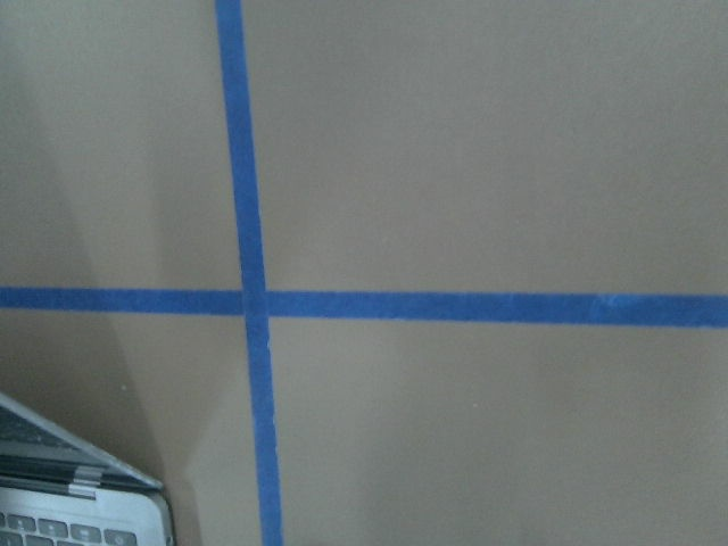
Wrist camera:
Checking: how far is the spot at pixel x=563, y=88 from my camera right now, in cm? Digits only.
15.8
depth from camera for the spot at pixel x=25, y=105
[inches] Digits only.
8.5
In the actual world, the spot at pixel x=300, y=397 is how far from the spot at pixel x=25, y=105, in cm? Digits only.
16.4
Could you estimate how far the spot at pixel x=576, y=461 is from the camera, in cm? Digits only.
17.6
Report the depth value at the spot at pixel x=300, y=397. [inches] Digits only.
7.9
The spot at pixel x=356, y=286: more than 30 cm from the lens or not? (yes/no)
No
